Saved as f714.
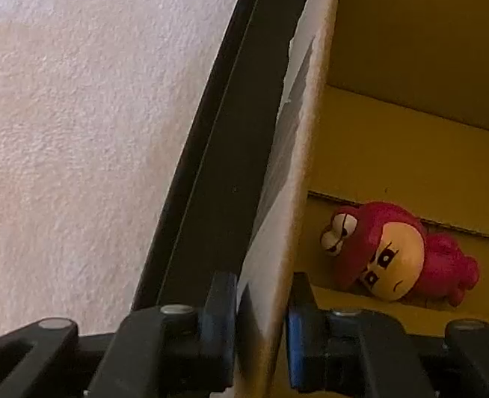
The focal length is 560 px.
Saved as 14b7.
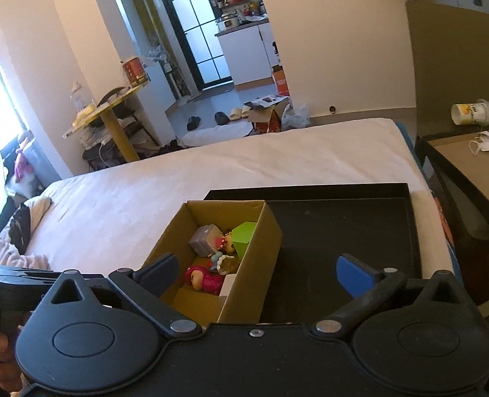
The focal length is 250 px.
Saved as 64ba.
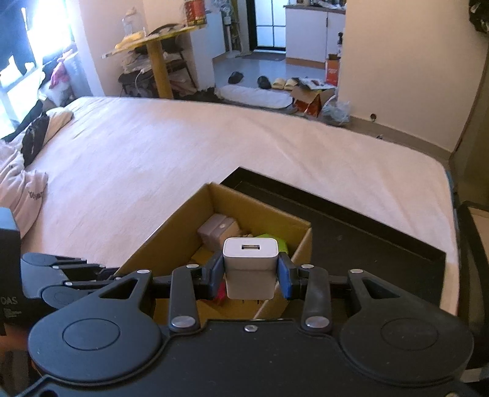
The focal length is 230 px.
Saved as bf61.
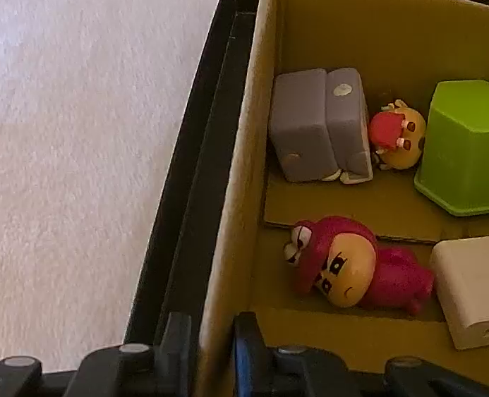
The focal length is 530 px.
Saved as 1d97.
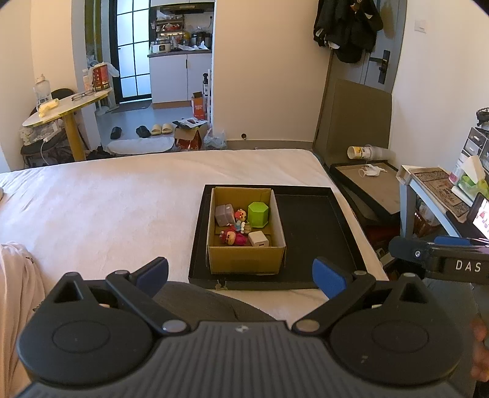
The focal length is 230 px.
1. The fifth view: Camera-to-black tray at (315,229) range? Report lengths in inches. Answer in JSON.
{"result_in": 24.5}
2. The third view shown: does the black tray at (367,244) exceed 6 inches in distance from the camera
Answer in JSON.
{"result": true}
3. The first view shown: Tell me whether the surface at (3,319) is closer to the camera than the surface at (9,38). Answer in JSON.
{"result": true}
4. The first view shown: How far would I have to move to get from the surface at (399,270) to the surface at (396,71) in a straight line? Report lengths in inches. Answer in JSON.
{"result_in": 4.2}
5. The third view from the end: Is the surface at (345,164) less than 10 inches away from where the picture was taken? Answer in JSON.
{"result": false}
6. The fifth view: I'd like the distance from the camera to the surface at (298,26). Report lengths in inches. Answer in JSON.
{"result_in": 50.8}
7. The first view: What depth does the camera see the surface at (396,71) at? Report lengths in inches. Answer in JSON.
{"result_in": 10.4}
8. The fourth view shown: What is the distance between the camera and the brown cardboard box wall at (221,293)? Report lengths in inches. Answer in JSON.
{"result_in": 5.4}
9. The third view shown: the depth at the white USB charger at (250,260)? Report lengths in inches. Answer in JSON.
{"result_in": 4.7}
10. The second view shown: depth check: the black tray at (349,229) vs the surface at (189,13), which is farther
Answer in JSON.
{"result": "surface at (189,13)"}
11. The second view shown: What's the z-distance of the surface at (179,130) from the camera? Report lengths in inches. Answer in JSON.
{"result_in": 92.7}
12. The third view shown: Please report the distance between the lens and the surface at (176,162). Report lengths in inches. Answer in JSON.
{"result_in": 20.0}
